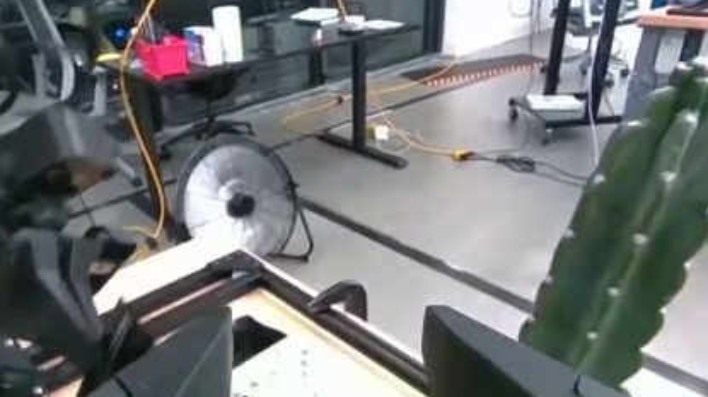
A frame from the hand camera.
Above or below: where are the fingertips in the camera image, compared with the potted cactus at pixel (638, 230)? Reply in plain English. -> The fingertips appear below the potted cactus at pixel (638, 230) in the camera image.
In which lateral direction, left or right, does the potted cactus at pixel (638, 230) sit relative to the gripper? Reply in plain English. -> Relative to the end effector, the potted cactus at pixel (638, 230) falls on the right.
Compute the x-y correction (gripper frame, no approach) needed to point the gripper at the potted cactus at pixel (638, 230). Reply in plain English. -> The in-plane displacement from the gripper axis to the potted cactus at pixel (638, 230) amounts to 16.1 centimetres right and 3.7 centimetres down.
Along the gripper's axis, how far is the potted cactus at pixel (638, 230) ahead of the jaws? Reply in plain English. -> The along-axis distance from the fingertips to the potted cactus at pixel (638, 230) works out to 15.3 centimetres.
